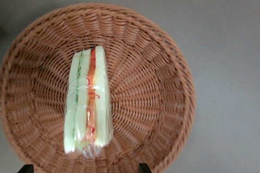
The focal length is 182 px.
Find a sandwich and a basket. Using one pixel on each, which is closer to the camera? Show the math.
Sandwich: pixel (87, 105), depth: about 21.1 cm
Basket: pixel (22, 64), depth: about 27.0 cm
Compare the depths: 21.1 < 27.0
Closer to the camera: sandwich
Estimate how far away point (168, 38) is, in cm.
23.9
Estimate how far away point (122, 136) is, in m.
0.315
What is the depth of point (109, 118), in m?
0.229
